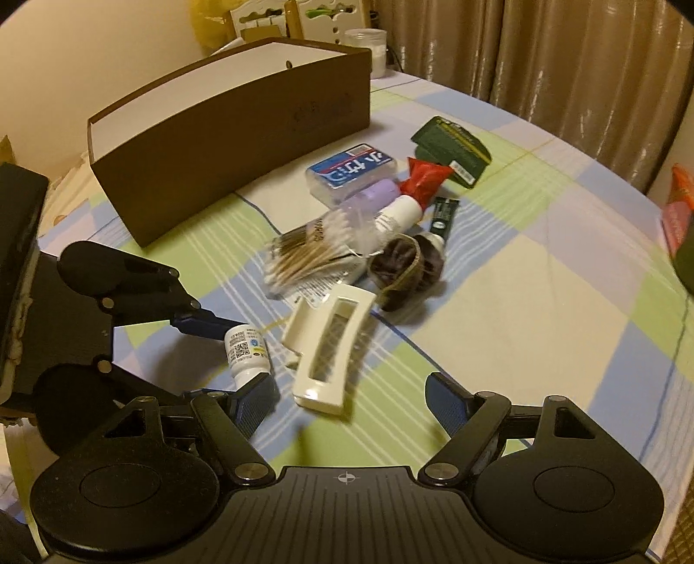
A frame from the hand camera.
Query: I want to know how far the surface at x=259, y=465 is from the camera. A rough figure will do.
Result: 6 cm from the camera.
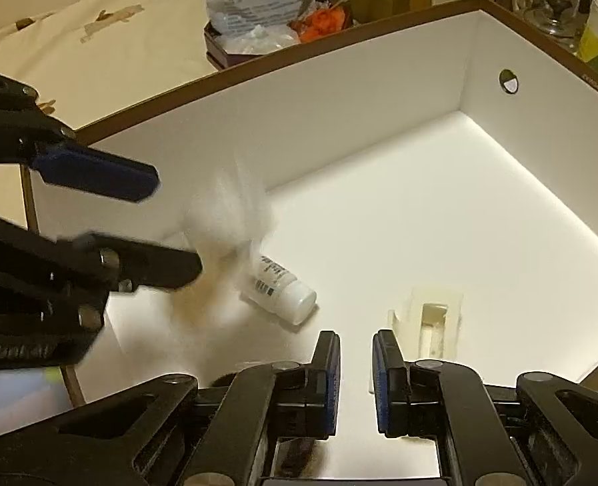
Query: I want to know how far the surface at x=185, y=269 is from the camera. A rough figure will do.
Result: 18 cm from the camera.
